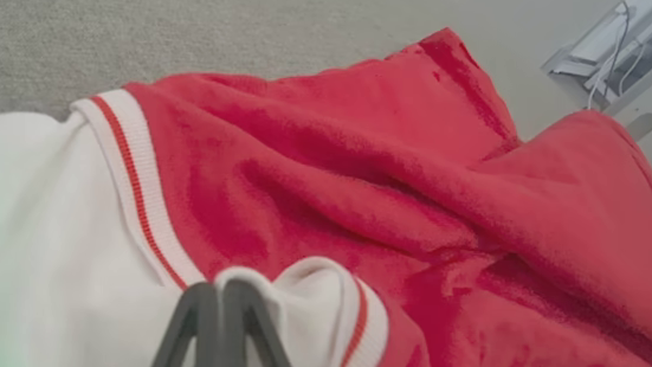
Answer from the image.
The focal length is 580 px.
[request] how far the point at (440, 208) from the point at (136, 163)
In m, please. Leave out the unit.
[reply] 0.124
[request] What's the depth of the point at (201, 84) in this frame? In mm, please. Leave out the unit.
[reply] 194
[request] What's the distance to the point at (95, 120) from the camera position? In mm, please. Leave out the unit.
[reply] 154
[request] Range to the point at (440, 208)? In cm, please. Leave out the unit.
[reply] 23.3
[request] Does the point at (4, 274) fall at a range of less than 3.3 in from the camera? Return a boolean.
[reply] false
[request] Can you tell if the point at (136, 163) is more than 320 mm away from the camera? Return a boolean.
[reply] false
